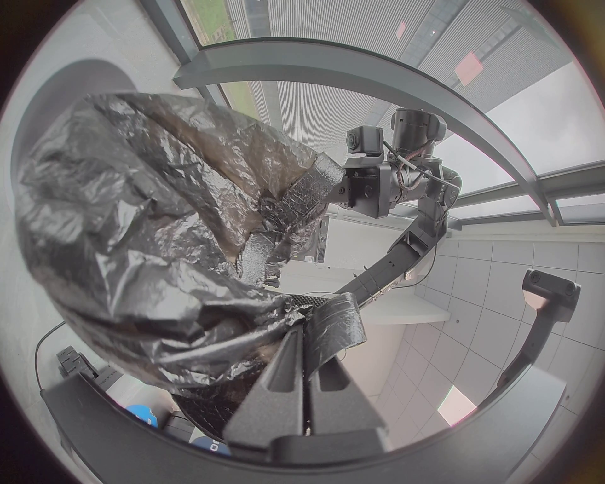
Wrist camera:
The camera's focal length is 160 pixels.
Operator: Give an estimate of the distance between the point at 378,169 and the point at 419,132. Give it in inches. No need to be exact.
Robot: 4 inches
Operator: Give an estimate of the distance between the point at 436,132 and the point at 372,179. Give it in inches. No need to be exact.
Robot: 4 inches
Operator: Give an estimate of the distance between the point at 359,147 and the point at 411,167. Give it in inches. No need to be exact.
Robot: 3 inches
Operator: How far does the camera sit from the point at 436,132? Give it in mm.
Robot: 128 millimeters
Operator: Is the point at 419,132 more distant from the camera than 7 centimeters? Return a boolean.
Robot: true
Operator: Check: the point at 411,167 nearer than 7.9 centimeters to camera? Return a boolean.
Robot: false
